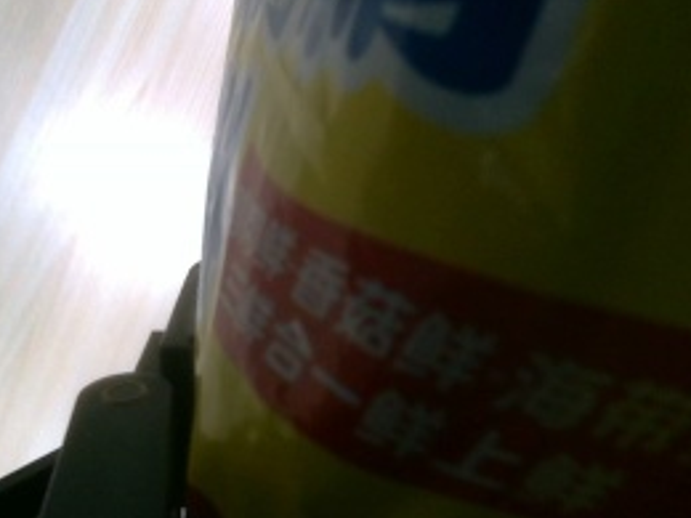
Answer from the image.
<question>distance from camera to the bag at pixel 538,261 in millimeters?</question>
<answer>50</answer>
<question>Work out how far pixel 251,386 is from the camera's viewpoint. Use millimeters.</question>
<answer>63</answer>
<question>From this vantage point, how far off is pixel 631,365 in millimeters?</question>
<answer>52</answer>
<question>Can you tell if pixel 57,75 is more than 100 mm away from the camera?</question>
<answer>Yes.</answer>
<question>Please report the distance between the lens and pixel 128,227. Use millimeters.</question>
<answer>313</answer>
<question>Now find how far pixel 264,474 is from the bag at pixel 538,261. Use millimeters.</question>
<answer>37</answer>
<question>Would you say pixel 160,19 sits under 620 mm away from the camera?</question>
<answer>Yes.</answer>
